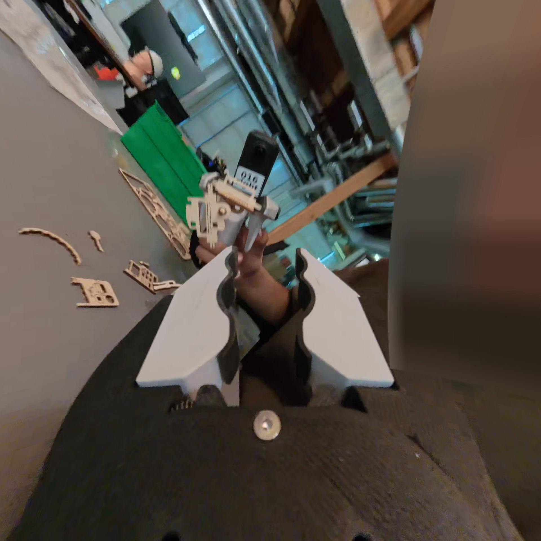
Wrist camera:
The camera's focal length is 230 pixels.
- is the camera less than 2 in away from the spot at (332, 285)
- No.
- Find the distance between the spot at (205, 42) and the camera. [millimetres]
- The spot at (205, 42) sits about 4978 mm away.
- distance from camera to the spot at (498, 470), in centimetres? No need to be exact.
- It's about 15 cm away.
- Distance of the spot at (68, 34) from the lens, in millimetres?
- Looks like 2869 mm.
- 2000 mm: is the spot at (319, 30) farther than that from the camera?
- Yes.
